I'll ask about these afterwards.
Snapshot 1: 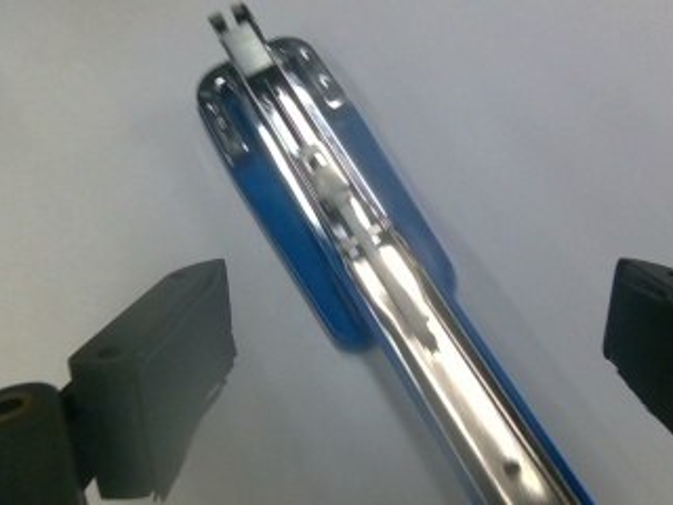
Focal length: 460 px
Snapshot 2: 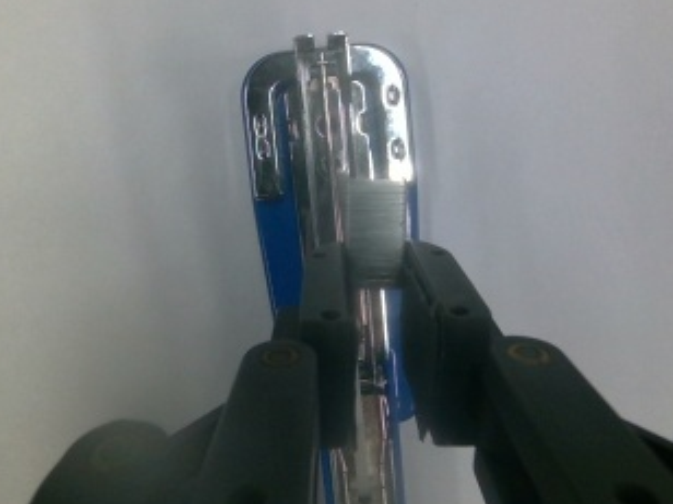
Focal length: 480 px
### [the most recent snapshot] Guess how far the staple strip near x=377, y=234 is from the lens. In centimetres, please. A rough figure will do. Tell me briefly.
It's roughly 10 centimetres from the lens.

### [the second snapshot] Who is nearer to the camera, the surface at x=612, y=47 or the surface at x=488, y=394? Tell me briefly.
I'd say the surface at x=488, y=394.

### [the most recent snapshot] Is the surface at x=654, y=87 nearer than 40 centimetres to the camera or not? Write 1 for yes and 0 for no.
1

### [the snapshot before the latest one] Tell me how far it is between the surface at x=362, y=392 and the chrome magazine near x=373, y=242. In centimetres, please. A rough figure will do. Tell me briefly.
I'd say 5 centimetres.

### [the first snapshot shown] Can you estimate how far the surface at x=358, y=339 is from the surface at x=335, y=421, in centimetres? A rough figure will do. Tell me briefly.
Around 3 centimetres.

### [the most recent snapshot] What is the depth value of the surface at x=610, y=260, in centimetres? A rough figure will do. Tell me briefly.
17 centimetres.

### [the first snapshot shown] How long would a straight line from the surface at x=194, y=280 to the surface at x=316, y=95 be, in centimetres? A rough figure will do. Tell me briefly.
Straight line: 12 centimetres.

